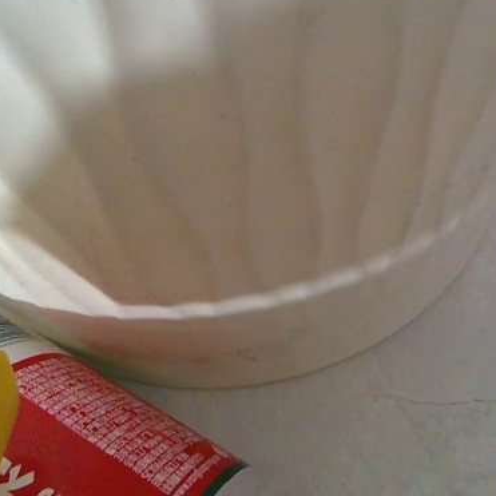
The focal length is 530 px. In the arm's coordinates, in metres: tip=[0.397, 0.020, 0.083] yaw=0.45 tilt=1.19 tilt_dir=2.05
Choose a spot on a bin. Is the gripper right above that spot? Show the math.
Bin: at (246, 122)
Going straight down, the gripper lands at: (294, 471)
Error right in the image ≈ 0.000 m
Error up in the image ≈ 0.017 m
Image right, in the arm's axes = (cos(yaw), sin(yaw)) = (cos(0.45), sin(0.45)) = (0.900, 0.435)
Image up, in the arm's axes = (-sin(yaw), cos(yaw)) = (-0.435, 0.900)
Move = error right · image right + error up · image up = 0.000 · (0.900, 0.435) + 0.017 · (-0.435, 0.900) = (-0.007, 0.015) m
New position = tip + move = (0.397, 0.020) + (-0.007, 0.015) = (0.390, 0.035) m
Distance to move = √((-0.007)² + 0.015²) = 0.017 m
Lined up (within 0.02 m)? 0.017 < 0.02, so yes
